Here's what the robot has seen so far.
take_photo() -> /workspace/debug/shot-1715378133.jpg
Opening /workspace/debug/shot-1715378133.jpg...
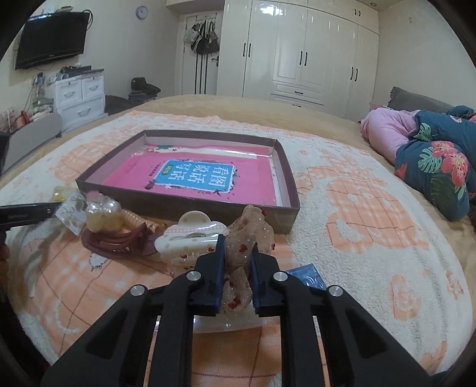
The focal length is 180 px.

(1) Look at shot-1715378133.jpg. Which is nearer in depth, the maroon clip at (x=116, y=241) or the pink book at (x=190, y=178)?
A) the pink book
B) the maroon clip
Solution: B
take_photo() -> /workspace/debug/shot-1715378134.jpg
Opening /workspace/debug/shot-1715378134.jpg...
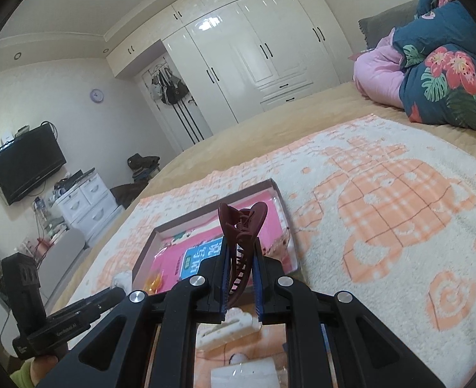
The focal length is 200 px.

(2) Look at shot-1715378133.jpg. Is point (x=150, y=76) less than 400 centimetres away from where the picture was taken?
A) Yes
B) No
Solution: A
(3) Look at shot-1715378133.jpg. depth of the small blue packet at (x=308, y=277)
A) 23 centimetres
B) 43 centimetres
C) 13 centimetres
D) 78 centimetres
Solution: C
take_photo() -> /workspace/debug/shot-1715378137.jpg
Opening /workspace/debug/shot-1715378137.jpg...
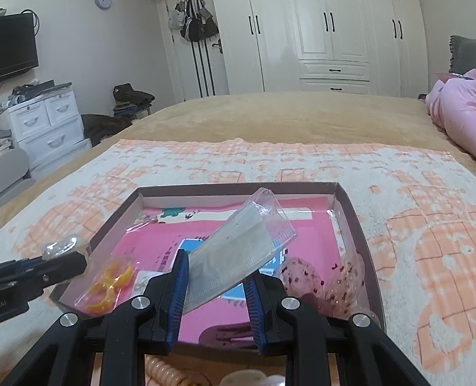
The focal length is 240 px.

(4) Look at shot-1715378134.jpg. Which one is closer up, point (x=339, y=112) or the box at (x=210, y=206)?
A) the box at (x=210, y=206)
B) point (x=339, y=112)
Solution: A
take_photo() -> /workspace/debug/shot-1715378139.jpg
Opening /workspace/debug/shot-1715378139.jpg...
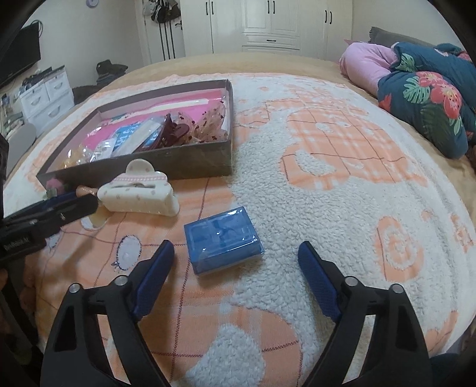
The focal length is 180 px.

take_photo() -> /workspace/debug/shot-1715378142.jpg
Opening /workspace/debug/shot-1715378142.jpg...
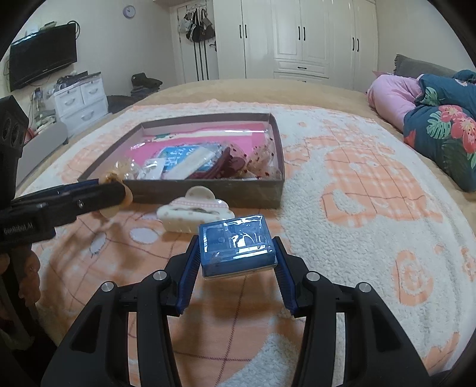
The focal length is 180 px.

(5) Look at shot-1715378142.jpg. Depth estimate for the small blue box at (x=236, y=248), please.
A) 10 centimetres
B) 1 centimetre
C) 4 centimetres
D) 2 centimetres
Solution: A
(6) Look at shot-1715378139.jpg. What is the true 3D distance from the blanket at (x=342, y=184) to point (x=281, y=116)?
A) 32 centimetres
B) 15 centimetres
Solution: B
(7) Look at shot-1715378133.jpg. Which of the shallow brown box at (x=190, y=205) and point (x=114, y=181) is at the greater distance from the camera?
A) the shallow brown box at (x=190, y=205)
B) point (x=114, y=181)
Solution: B
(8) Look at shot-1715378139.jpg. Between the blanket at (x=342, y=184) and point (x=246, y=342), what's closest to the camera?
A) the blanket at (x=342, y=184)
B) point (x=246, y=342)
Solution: B
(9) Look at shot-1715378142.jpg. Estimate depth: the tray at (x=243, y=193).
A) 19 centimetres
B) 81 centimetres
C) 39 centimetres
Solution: A
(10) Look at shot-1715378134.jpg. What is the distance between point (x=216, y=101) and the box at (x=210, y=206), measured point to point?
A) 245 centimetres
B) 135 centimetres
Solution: A
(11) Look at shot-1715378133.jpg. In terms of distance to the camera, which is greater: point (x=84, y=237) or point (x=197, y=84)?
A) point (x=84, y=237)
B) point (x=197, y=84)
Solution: B
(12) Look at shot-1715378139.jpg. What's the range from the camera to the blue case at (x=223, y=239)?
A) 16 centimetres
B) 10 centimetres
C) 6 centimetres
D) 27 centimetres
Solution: B
